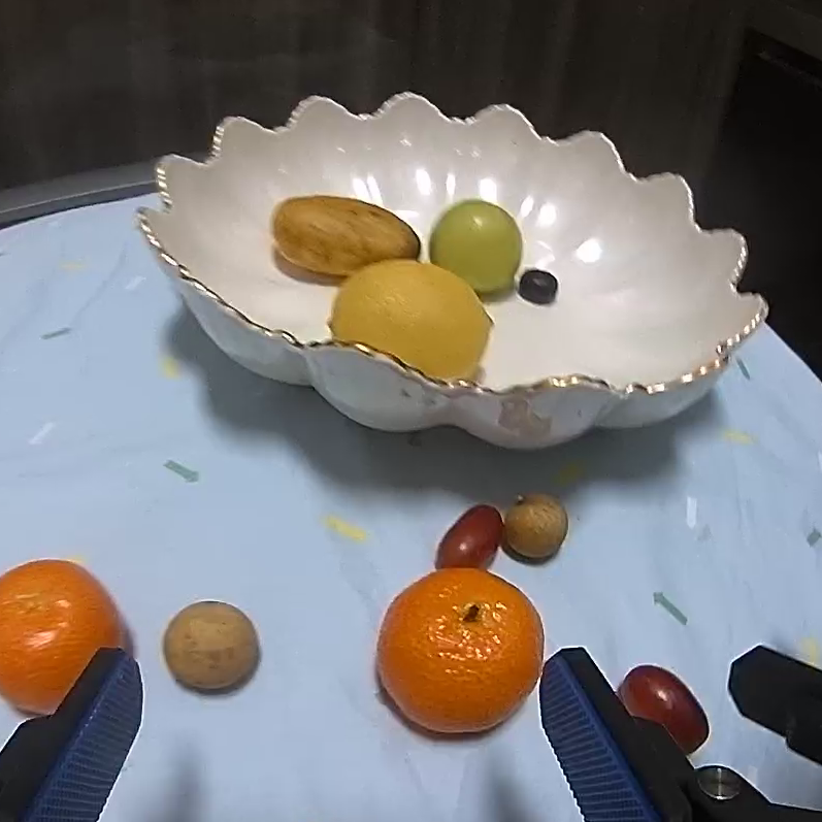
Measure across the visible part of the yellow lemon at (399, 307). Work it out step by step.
True span ~ 5.7 cm
Edges: (341, 285), (485, 341)
Apparent span = sqrt((485 - 341)**2 + (341 - 285)**2) = 155 px
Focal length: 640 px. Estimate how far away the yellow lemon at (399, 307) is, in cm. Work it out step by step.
Distance from the camera = focal length * true span / apparent span = 640 * 5.7 / 155 = 23.5 cm
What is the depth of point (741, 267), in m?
0.241
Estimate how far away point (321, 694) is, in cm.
18.0
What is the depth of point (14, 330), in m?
0.287
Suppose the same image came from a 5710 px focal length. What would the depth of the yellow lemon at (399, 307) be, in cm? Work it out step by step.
Distance from the camera = focal length * true span / apparent span = 5710 * 5.7 / 155 = 210.0 cm
